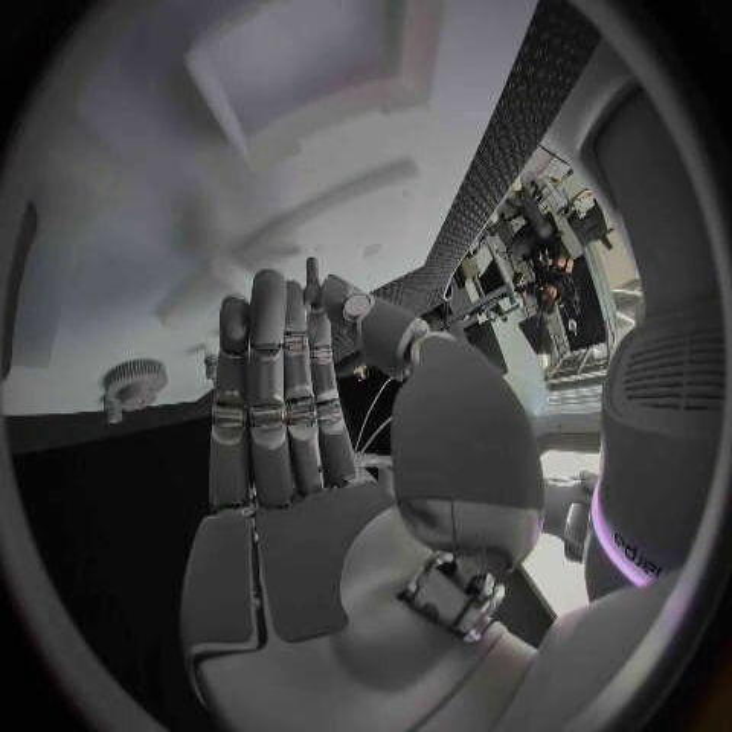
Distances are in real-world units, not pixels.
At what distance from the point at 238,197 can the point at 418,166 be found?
103mm

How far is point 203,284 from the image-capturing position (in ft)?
0.34

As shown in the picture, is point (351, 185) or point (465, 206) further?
point (465, 206)

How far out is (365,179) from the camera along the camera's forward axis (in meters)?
0.10

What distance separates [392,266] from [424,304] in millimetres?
318

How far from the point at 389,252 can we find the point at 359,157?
0.11 m

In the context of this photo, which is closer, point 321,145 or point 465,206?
point 321,145

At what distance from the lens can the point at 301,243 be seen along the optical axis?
4.84 inches

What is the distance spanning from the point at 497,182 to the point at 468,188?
0.04 meters

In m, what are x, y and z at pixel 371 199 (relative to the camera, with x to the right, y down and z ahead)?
(0.007, -0.084, 0.113)

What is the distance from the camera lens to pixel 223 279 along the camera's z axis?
0.365ft

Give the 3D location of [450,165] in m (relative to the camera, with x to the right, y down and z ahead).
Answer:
(0.061, -0.109, 0.106)

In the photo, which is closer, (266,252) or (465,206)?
(266,252)

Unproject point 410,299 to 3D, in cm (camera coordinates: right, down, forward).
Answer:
(10.3, -10.7, 40.4)

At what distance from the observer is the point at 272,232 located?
0.10 meters

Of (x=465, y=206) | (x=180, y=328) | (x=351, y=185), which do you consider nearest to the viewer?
(x=351, y=185)

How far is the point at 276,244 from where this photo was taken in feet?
0.37

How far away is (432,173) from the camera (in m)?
0.11

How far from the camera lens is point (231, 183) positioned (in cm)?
6.4

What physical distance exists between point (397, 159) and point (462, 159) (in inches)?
2.24

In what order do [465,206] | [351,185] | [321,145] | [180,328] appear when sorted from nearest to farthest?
1. [321,145]
2. [351,185]
3. [180,328]
4. [465,206]

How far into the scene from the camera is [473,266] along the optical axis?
1222mm

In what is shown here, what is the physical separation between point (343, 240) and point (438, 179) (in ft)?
0.26
